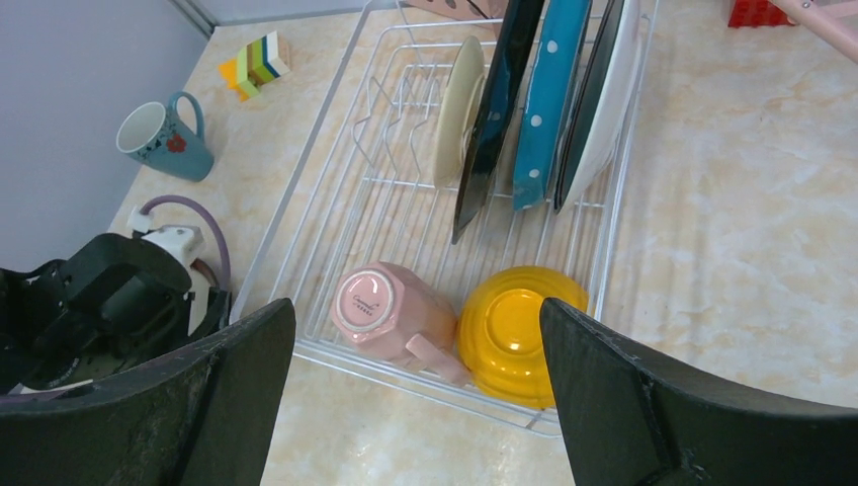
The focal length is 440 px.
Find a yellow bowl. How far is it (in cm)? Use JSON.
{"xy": [516, 329], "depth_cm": 34.7}
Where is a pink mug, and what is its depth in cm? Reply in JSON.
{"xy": [390, 309], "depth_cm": 31.9}
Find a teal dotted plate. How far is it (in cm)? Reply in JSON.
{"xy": [546, 101], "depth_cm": 29.5}
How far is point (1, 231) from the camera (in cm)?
62.1
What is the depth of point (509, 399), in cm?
35.4
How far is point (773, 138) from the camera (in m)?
0.41
